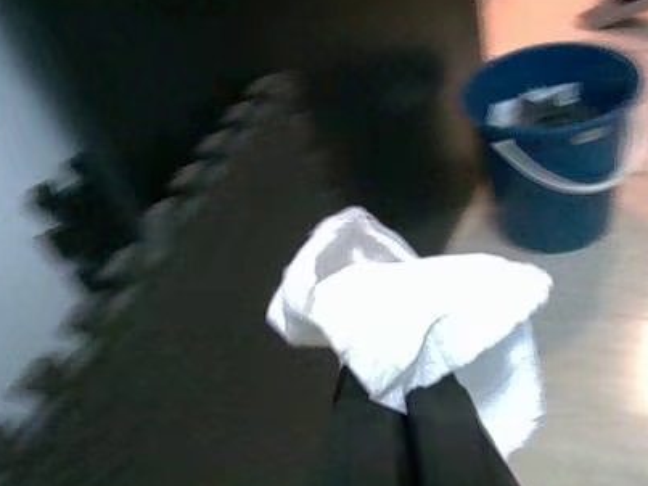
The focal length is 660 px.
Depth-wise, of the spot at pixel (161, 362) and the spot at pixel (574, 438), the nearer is the spot at pixel (161, 362).
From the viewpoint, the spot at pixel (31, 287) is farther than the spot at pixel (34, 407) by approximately 8.1 inches.
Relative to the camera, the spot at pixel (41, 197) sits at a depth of 24.0 inches.
